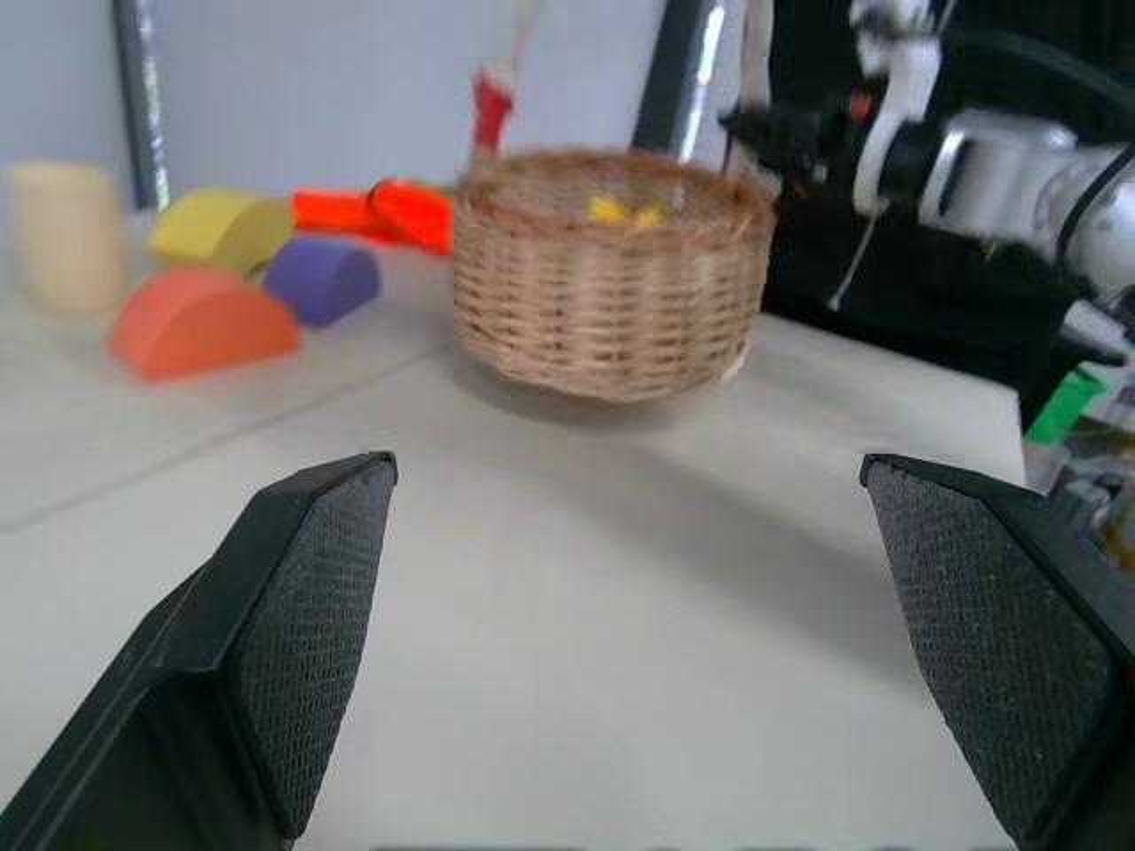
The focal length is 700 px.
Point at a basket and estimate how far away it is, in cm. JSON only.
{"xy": [610, 284], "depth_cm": 36.3}
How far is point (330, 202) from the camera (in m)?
0.71
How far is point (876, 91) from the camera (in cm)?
37.9
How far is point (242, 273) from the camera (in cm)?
55.0
